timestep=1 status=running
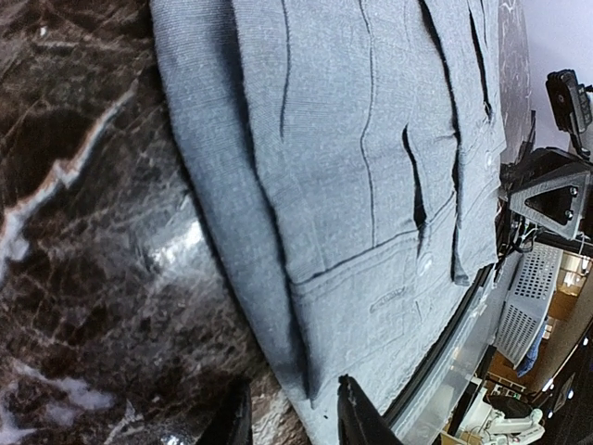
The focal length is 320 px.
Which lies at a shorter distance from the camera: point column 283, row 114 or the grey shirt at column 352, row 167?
Point column 283, row 114
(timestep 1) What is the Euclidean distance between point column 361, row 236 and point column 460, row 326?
27.6 centimetres
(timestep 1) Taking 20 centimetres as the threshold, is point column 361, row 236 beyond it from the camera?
Nope
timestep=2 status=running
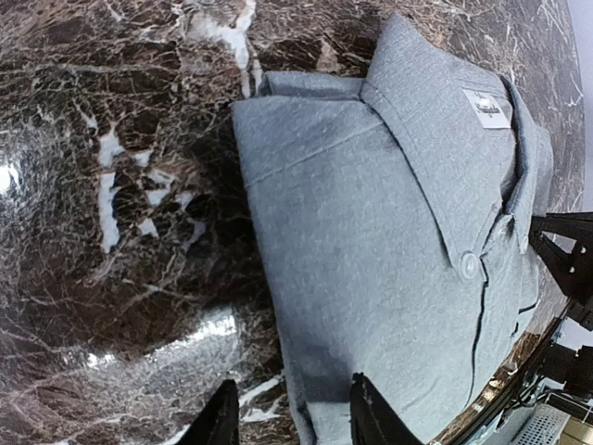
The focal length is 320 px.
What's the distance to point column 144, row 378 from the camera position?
10.6 centimetres
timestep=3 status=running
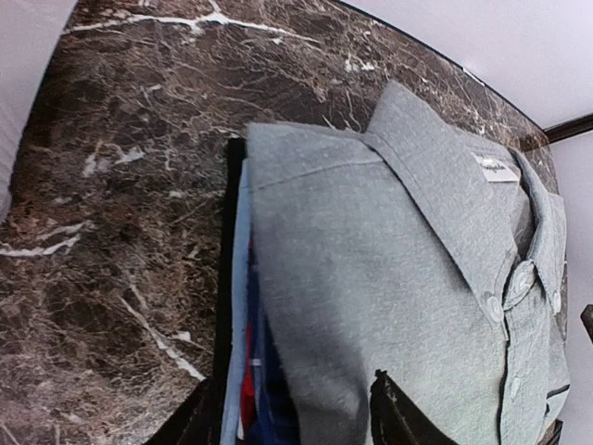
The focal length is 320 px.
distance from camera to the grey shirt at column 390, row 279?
10.3 centimetres
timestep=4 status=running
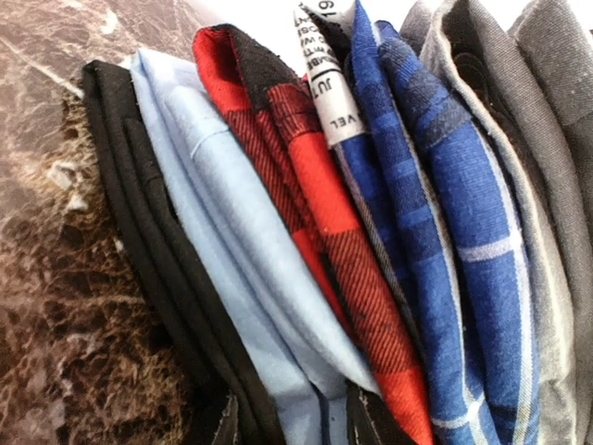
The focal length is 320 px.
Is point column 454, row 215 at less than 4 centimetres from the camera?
Nope
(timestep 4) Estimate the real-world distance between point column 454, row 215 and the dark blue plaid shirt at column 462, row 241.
0.6 centimetres
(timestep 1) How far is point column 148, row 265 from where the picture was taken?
6.4 centimetres
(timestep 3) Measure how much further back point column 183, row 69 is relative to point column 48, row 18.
9.0 centimetres
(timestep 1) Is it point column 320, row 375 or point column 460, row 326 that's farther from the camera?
Point column 460, row 326
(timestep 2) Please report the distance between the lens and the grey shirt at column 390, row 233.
10.5 centimetres
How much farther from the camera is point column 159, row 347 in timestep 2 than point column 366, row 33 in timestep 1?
2.9 centimetres
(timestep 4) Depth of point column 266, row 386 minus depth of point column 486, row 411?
2.5 centimetres
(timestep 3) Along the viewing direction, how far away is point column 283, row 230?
9.4 centimetres
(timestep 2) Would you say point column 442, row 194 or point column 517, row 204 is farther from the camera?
Point column 517, row 204
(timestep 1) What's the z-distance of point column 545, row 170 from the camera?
22.3 centimetres
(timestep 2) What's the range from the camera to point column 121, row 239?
9.5 centimetres
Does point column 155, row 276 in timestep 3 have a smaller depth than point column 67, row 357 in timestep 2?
Nope
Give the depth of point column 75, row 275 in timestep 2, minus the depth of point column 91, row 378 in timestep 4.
2.0 centimetres
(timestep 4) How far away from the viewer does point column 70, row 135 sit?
8.5 centimetres
